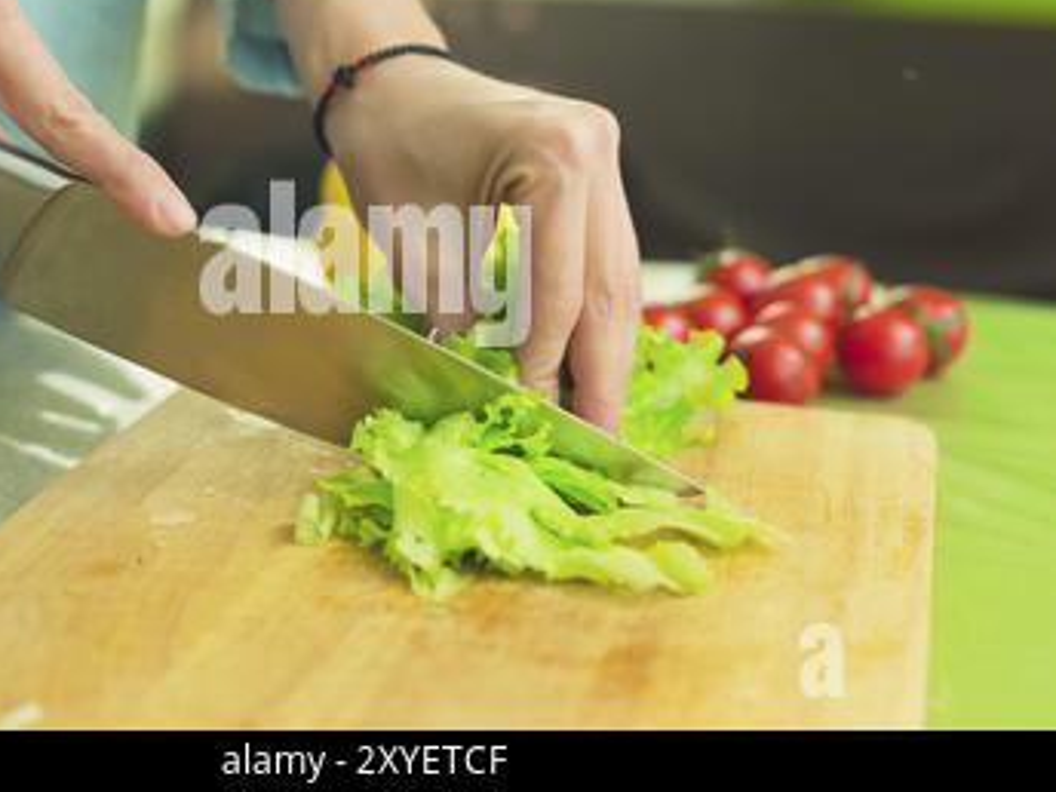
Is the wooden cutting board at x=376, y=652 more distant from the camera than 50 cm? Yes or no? Yes
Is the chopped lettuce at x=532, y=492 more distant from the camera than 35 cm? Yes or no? Yes
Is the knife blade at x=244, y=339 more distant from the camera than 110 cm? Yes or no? No
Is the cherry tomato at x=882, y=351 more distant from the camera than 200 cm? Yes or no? No
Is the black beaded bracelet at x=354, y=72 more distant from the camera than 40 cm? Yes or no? Yes
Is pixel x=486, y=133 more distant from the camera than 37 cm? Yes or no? Yes
